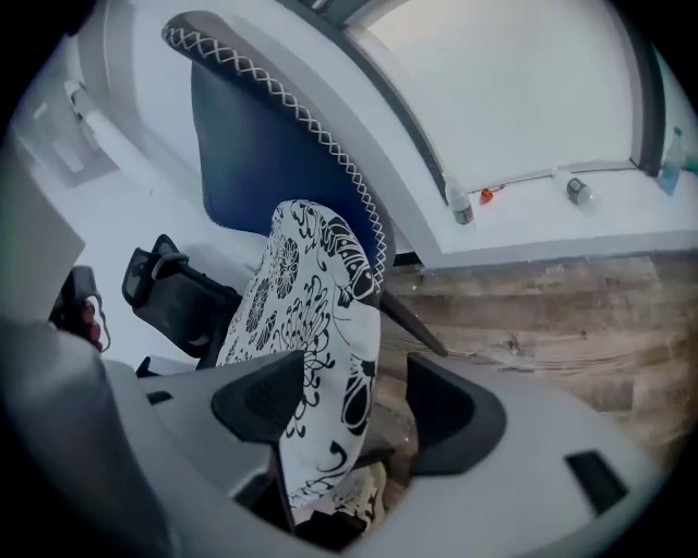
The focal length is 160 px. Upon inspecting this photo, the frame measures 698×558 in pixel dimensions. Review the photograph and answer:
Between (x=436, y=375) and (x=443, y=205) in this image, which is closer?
(x=436, y=375)

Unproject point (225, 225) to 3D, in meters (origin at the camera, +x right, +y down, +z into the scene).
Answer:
(-0.330, -0.133, 0.356)

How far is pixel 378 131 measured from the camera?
30.7 cm

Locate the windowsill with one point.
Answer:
(545, 223)

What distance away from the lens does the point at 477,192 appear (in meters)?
0.542

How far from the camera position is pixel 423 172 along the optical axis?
0.477 m

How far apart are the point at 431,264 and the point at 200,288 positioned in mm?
1130

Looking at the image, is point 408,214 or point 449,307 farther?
point 449,307

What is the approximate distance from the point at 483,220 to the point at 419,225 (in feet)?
0.839

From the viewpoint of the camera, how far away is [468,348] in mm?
466

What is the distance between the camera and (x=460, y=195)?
1.256 feet

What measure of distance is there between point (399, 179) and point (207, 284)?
2.517 feet

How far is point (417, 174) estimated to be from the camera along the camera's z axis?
17.10 inches

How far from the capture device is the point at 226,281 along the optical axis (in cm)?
93.4

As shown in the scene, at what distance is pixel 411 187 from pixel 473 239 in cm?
27.6

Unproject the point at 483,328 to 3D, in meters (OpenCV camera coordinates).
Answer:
(0.448, 0.179, 0.456)

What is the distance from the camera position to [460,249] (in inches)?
19.00

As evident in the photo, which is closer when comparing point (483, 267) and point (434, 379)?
point (434, 379)
